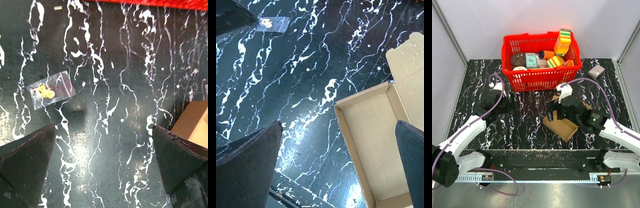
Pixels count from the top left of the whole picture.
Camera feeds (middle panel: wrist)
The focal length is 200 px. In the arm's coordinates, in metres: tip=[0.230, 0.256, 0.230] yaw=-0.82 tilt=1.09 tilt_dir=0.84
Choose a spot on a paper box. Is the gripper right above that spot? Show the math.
Paper box: pixel (367, 145)
Spot straight below the gripper: (362, 136)
Gap right in the picture ≈ 0.010 m
Gap up in the picture ≈ -0.015 m
Picture right, in the arm's axes = (cos(yaw), sin(yaw)) = (cos(-0.82), sin(-0.82)) = (0.682, -0.731)
Picture up, in the arm's axes = (-sin(yaw), cos(yaw)) = (0.731, 0.682)
Move = gap right × picture right + gap up × picture up = 0.010 × (0.682, -0.731) + (-0.015) × (0.731, 0.682) = (-0.004, -0.018) m
Target = tip + move = (0.230, 0.256) + (-0.004, -0.018) = (0.226, 0.238) m
Distance to move = √((-0.004)² + (-0.018)²) = 0.018 m
Lined up (within 0.02 m)? 0.018 < 0.02, so yes
